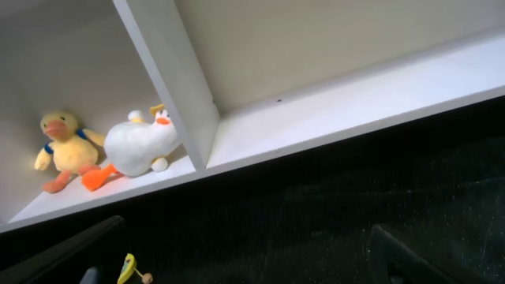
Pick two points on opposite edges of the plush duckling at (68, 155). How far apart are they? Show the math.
Actual size ≈ 11.6 cm
Endpoints: (64, 186), (74, 117)
Apparent size = sqrt((74 - 64)^2 + (186 - 117)^2) = 70 px
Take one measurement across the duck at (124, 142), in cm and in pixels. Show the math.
Actual size ≈ 7.2 cm
Endpoints: (119, 123), (134, 176)
Apparent size = sqrt((134 - 119)^2 + (176 - 123)^2) = 55 px
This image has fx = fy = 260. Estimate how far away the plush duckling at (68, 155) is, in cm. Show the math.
Distance from the camera = focal length * actual size / apparent size = 260 * 11.6 / 70 = 43.1 cm
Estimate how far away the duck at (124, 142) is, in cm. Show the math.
Distance from the camera = focal length * actual size / apparent size = 260 * 7.2 / 55 = 34.0 cm
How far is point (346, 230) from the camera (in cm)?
26.6
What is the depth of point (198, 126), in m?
0.324
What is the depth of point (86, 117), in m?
0.442
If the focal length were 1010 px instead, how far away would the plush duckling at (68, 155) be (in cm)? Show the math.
Distance from the camera = focal length * actual size / apparent size = 1010 * 11.6 / 70 = 167.4 cm
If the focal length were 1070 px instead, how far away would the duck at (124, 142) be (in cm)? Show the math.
Distance from the camera = focal length * actual size / apparent size = 1070 * 7.2 / 55 = 140.1 cm
